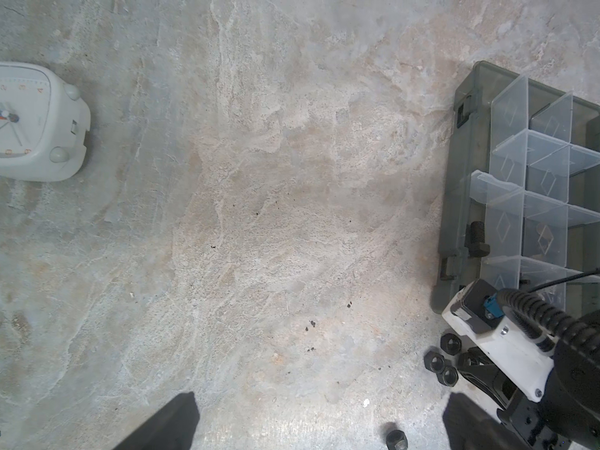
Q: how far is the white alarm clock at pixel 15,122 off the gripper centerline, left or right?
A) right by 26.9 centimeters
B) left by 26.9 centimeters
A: B
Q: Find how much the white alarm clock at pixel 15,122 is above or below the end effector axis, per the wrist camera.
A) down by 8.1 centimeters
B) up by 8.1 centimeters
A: B
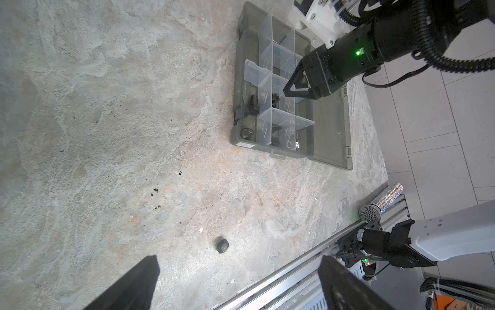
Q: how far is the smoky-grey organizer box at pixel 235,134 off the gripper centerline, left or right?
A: Left by 0.4 centimeters.
